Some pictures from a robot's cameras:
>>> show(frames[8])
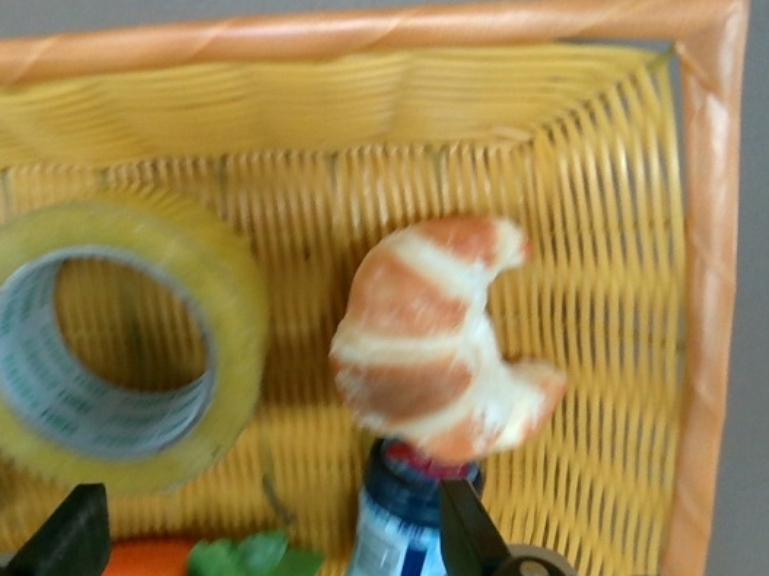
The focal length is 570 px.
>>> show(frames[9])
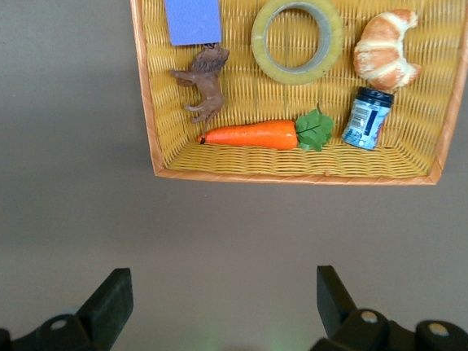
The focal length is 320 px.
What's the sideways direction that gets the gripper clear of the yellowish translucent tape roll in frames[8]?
right
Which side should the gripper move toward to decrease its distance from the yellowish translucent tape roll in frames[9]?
right
